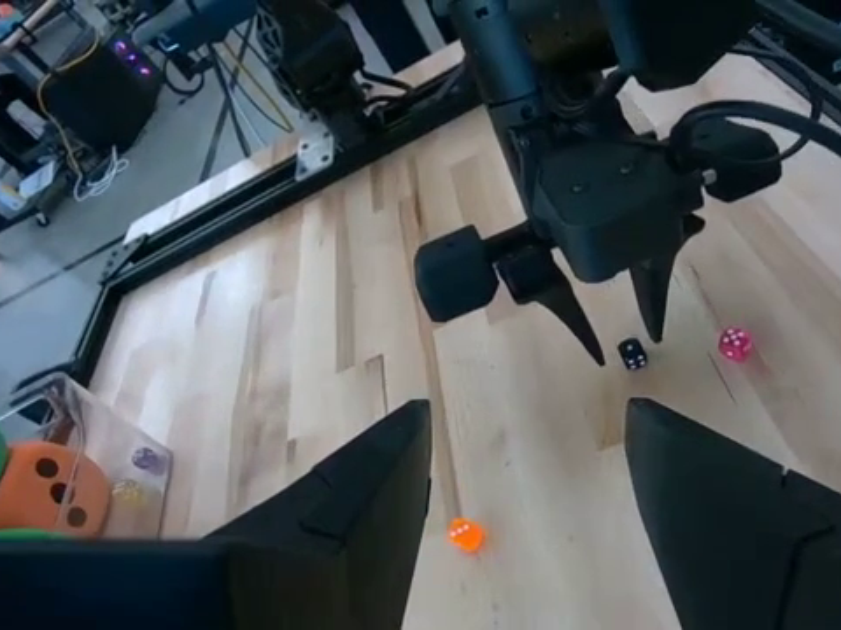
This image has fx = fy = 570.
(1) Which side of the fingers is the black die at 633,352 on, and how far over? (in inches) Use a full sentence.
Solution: The lateral move that lines the hand up with the black die at 633,352 is 3.1 in to the right.
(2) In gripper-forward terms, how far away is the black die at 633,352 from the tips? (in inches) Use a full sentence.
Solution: Projected onto the approach axis, the distance from the fingertips to the black die at 633,352 comes to 8.4 in.
